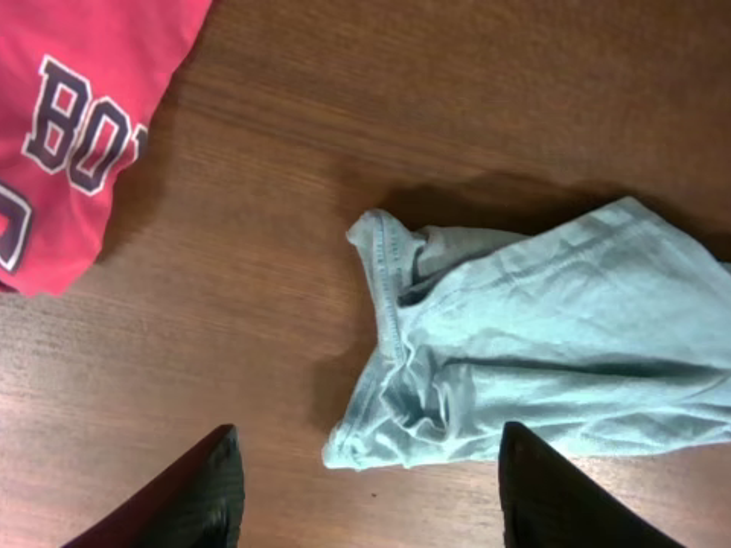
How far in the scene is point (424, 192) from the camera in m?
0.259

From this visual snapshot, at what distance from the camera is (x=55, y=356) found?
0.889ft

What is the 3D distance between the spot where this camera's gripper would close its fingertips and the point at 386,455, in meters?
0.207

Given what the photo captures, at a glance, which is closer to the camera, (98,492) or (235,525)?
(235,525)

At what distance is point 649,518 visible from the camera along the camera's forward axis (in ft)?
1.112

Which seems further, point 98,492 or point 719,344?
point 98,492

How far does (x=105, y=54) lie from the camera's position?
0.673ft

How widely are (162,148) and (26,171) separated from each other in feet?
0.193

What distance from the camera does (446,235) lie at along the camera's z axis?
0.251 metres

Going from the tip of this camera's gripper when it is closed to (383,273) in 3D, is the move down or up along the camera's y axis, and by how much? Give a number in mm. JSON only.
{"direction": "up", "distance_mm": 34}

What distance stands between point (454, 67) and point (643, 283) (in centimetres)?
14.9

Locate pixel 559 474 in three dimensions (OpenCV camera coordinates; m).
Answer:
(0.028, 0.029, 0.070)

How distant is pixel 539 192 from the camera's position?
10.37 inches

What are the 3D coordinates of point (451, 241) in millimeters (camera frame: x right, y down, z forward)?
(44, -17, 250)

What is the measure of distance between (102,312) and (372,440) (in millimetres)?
164

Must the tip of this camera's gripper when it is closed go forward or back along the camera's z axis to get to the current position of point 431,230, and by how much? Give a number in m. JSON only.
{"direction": "forward", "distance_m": 0.158}

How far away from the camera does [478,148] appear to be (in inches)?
10.01

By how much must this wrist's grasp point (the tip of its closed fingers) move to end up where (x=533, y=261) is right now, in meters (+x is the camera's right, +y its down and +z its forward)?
(0.085, -0.041, 0.154)

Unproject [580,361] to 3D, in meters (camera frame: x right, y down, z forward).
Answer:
(0.122, 0.049, 0.275)

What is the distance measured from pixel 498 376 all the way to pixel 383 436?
0.074 meters

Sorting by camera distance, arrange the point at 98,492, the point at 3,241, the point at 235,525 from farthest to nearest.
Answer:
1. the point at 98,492
2. the point at 3,241
3. the point at 235,525

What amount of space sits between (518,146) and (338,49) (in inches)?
4.05

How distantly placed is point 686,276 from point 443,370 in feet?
0.451

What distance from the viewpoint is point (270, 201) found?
255mm

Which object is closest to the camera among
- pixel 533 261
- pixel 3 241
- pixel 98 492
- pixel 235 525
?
pixel 235 525

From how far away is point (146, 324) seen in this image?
27.0 cm

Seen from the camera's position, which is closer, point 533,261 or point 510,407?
point 533,261
